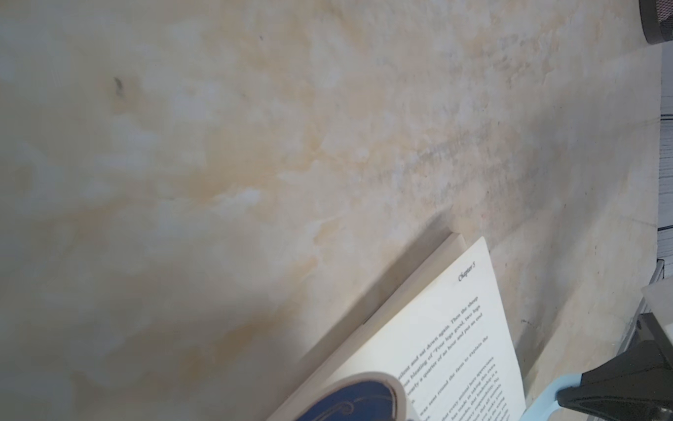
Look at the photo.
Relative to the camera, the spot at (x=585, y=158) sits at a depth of 313 millimeters.
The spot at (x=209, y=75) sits 112 millimeters from the camera.
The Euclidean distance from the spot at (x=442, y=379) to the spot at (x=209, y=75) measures 168 millimeters.
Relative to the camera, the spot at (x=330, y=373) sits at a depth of 134 millimeters.
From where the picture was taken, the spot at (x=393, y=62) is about 156 millimeters away.
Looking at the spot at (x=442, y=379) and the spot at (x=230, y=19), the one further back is the spot at (x=442, y=379).
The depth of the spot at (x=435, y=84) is 174 millimeters.
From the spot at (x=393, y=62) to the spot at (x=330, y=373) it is 132 millimeters.
